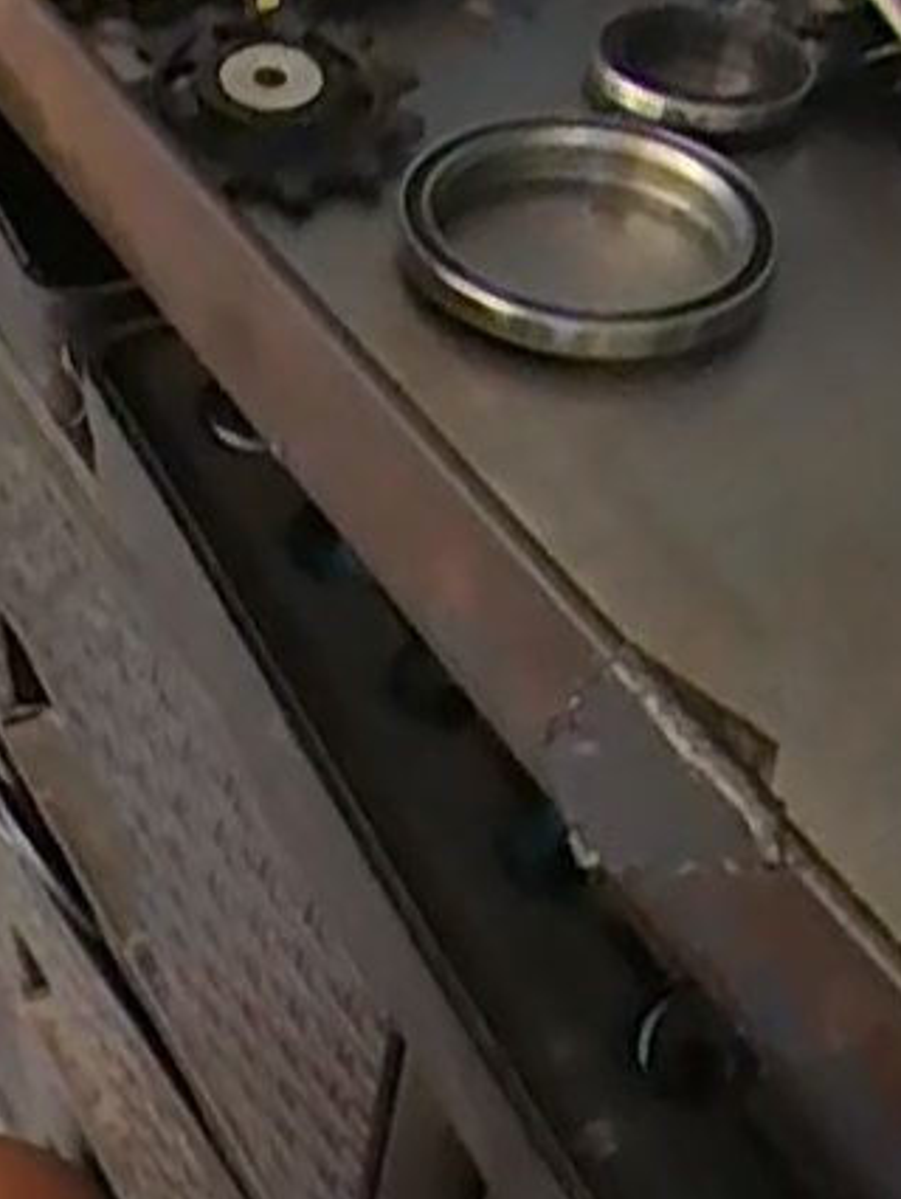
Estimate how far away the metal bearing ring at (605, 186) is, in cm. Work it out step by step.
Edge pixels: (399, 240), (774, 240)
Physical size ≈ 5.1 cm
Size in pixels = 774 - 399 = 375 px
Focal length ≈ 1830 px
Depth = focal length * physical size / size in pixels = 1830 * 5.1 / 375 = 24.9 cm
